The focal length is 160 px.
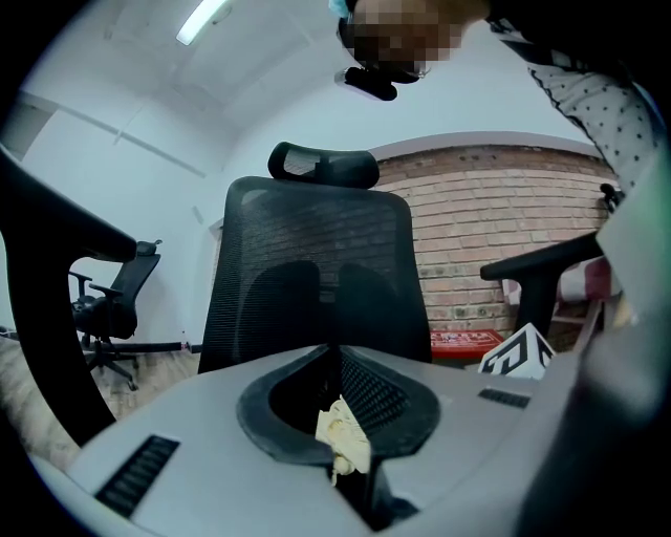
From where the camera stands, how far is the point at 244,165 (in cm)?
141.4

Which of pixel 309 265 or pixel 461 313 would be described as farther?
pixel 461 313

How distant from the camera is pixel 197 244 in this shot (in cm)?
149.2

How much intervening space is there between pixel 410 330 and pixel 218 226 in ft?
6.692

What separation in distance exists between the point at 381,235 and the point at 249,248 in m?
0.314

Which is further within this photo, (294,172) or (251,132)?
(251,132)

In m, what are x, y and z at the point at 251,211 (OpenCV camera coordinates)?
(-0.206, -0.139, 0.350)

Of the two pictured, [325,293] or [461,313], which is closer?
[325,293]

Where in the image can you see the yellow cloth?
(343, 432)

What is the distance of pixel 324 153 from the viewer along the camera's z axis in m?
0.506

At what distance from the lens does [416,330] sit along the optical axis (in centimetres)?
30.7

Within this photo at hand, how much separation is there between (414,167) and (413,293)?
76.3cm

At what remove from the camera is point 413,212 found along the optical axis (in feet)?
2.287

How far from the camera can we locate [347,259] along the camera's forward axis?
1.121ft

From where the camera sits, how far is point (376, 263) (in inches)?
13.99

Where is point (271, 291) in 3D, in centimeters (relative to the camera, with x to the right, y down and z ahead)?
(-11.7, 4.3, 27.8)

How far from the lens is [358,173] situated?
479mm

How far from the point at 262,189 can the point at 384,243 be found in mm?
361
